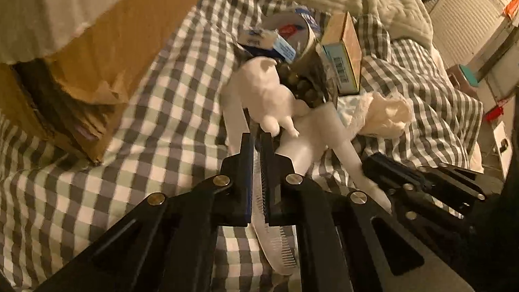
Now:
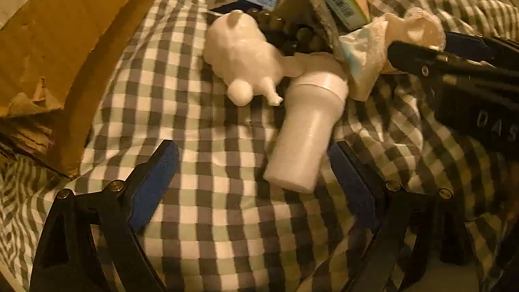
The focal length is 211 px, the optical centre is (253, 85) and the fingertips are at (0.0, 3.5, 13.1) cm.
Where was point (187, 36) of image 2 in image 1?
[218, 62]
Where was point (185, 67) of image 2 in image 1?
[213, 90]
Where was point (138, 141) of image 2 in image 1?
[162, 143]
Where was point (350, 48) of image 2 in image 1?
[341, 111]
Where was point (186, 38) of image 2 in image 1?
[218, 64]
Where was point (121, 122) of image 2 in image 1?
[155, 123]
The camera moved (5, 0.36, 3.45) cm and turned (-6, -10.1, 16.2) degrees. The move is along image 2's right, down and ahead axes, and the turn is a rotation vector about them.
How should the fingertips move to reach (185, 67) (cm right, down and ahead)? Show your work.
Match in image 1: (213, 90)
Lens distortion: small
Corrected for the turn = (213, 90) rotated by (6, 10.1, -16.2) degrees = (250, 74)
Disparity in x = 250 - 185 = 65 px
Pixels from centre = 250 - 253 = -3 px
Depth = (focal length * move right - pixels from centre * move ahead) / disparity = (211 * 5 - (-3) * 3.45) / 65 = (1055 - (-10.35)) / 65 = 1065.35 / 65 = 16.4 cm
Right of the camera ≈ -5.6 cm
Down from the camera ≈ -1.5 cm
Offset = (right, down, depth) - fingertips = (-5.6, -1.5, 16.4) - (0.0, 3.5, 13.1) = (-5.6, -5.0, 3.3) cm
Between the fingers? no
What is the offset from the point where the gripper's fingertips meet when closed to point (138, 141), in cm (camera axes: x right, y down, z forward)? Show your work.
Match in image 1: (162, 143)
Lens distortion: too large to triangulate
Estimated depth ≈ 12.1 cm
Right of the camera ≈ -7.7 cm
Down from the camera ≈ 3.7 cm
Offset = (right, down, depth) - fingertips = (-7.7, 3.7, 12.1) - (0.0, 3.5, 13.1) = (-7.7, 0.2, -1.0) cm
Between the fingers? no
